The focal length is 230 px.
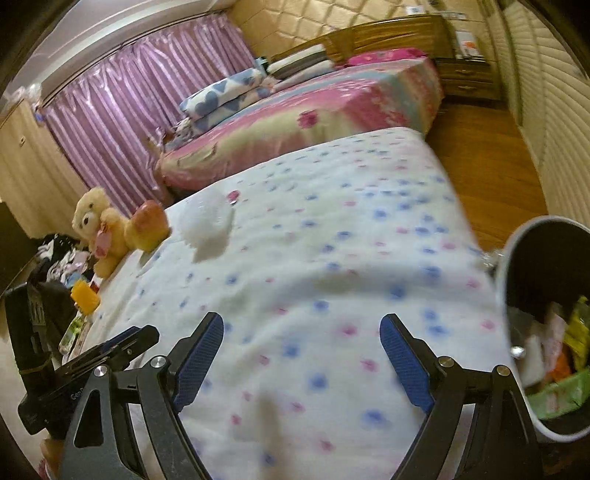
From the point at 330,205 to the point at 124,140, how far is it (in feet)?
8.139

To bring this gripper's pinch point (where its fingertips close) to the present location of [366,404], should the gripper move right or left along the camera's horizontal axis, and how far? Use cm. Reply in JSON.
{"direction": "right", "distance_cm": 3.5}

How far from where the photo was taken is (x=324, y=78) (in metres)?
1.166

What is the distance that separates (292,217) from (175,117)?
261.9 cm

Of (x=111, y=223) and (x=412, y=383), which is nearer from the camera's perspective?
(x=412, y=383)

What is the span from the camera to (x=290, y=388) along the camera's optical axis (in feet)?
0.402

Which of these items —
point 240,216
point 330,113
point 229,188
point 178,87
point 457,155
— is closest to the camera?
point 240,216

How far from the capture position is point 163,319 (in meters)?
0.217

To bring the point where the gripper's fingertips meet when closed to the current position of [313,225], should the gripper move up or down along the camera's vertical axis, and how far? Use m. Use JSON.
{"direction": "up", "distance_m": 0.063}

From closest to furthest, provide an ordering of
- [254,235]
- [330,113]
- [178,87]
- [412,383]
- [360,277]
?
[412,383] → [360,277] → [254,235] → [330,113] → [178,87]

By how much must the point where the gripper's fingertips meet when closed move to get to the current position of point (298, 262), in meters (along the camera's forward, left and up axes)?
(0.060, 0.002, 0.030)

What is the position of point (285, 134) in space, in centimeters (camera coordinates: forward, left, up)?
(62.4, 4.5, 36.3)

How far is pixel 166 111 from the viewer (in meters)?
1.801

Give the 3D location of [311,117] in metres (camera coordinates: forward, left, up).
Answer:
(0.556, -0.030, 0.382)

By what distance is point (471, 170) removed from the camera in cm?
84.3

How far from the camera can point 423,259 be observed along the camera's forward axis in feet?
0.455

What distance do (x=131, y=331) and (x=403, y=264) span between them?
214 mm

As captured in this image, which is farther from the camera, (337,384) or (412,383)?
(337,384)

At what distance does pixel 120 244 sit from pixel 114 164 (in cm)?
198.6

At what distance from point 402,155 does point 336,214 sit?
0.394 feet

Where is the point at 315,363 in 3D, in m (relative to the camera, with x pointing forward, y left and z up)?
(0.128, -0.009, -0.066)

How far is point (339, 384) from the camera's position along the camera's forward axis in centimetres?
11.4

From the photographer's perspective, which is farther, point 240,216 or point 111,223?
point 111,223

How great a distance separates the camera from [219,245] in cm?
26.2

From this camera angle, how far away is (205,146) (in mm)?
997

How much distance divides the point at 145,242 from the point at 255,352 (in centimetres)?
32.3

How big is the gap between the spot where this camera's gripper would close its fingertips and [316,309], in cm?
2.6
